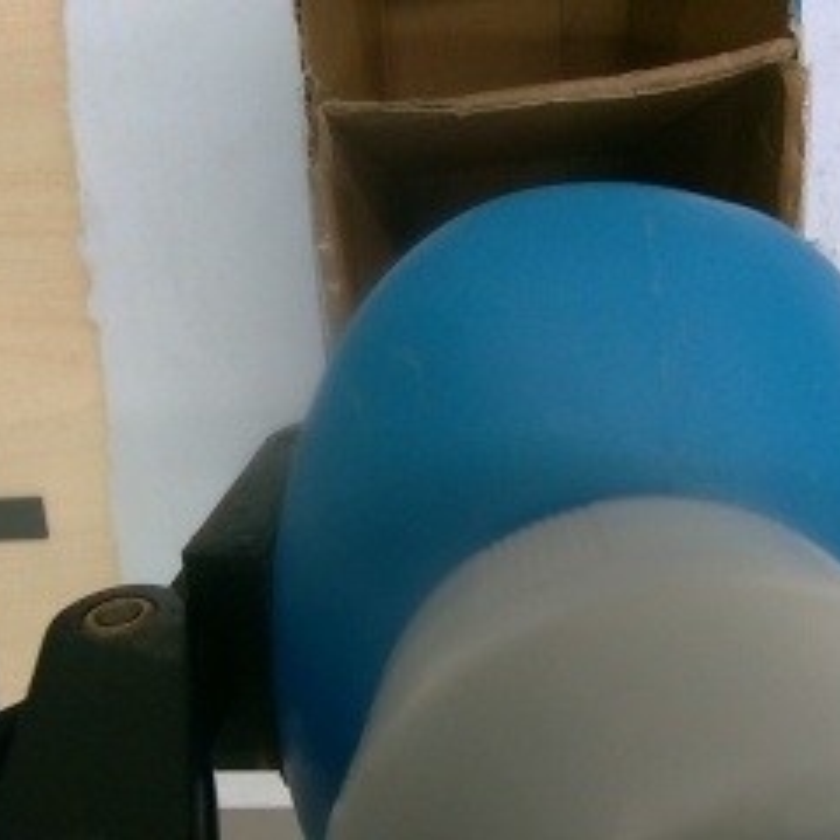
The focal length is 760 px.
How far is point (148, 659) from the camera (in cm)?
7.5
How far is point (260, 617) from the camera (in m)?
0.091
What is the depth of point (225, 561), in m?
0.090
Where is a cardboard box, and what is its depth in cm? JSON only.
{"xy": [666, 99], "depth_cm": 16.4}
